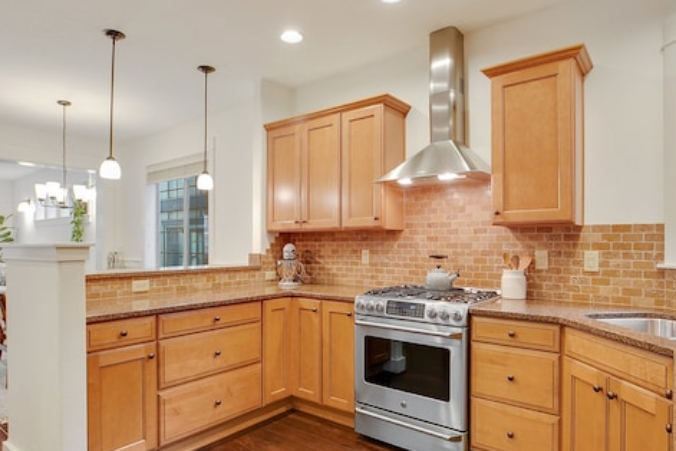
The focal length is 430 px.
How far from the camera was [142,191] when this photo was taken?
235 inches

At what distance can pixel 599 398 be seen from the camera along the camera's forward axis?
1.88 metres

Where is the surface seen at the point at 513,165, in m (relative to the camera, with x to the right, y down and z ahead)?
(1.06, -0.36, 2.64)

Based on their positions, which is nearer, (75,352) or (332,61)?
(75,352)

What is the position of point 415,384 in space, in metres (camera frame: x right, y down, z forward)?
(0.47, 0.97, 2.58)

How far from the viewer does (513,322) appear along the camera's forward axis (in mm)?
2276

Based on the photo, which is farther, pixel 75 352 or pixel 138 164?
pixel 138 164

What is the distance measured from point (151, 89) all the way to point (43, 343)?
2.87m

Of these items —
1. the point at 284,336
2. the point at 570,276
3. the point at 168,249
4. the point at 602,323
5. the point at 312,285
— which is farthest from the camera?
the point at 168,249

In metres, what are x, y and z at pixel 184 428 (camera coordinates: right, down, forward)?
(-0.92, 1.22, 2.55)

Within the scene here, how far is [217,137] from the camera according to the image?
16.2 ft

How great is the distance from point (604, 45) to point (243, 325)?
2.87 metres

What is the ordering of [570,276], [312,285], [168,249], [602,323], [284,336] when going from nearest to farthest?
[602,323]
[570,276]
[284,336]
[312,285]
[168,249]

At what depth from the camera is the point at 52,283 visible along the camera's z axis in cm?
206

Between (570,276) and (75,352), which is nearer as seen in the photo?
(75,352)

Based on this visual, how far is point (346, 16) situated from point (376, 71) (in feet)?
2.52

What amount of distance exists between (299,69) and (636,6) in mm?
2417

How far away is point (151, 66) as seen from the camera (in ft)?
12.2

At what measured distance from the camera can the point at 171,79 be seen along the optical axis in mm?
4008

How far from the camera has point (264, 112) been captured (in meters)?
4.01

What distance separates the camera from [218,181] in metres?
4.85

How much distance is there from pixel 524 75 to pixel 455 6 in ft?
2.13

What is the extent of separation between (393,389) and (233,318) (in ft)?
3.76
